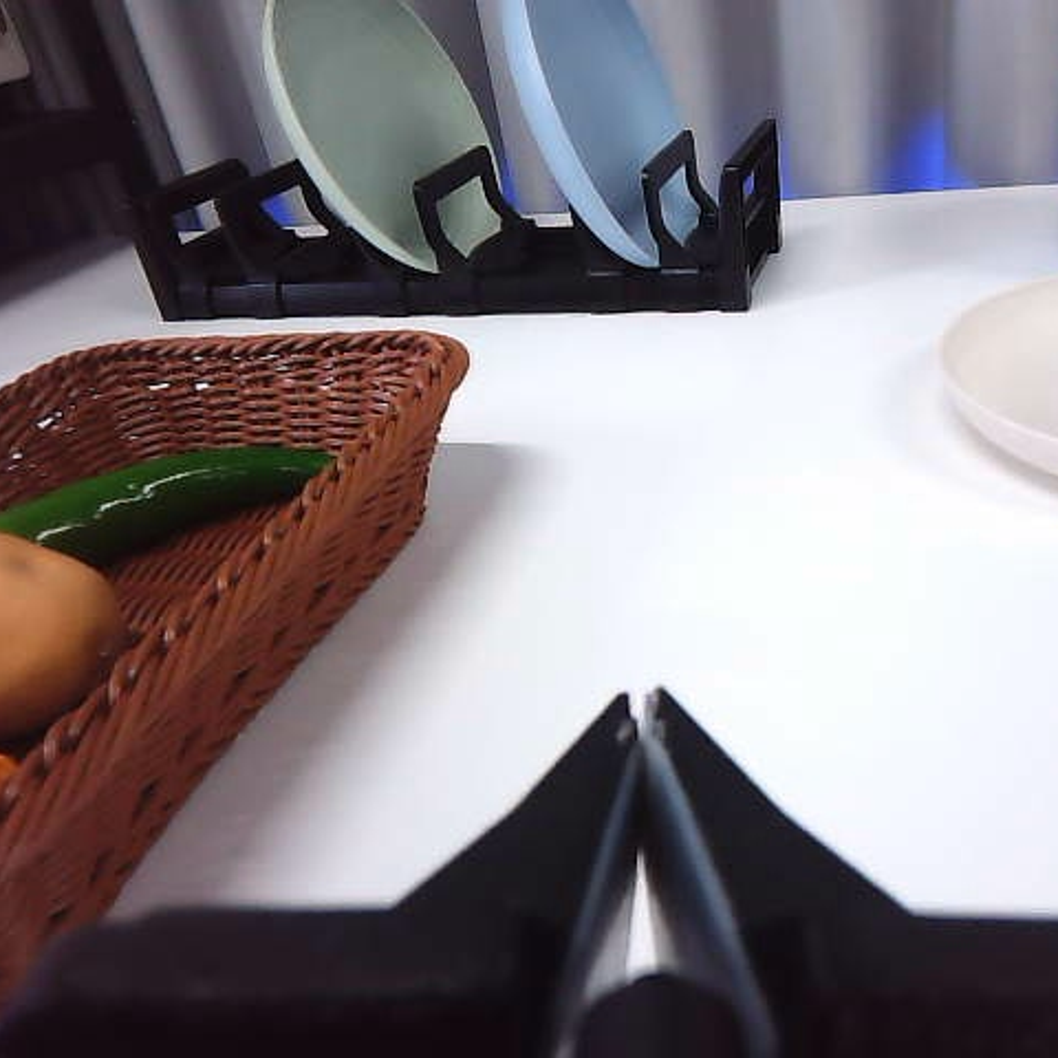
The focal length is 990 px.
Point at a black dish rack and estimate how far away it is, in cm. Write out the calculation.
Location: (252, 265)
Opposite edges: (141, 262), (778, 213)
Size in pixels = sqrt((778 - 141)^2 + (262 - 213)^2) = 639 px
Real size: about 41.4 cm
Depth = focal length * real size / size in pixels = 990 * 41.4 / 639 = 64.1 cm
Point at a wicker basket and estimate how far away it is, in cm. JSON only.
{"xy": [232, 600], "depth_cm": 25.3}
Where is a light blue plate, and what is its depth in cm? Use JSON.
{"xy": [589, 78], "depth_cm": 59.6}
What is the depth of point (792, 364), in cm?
49.4
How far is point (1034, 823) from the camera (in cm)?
24.2
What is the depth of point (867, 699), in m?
0.285
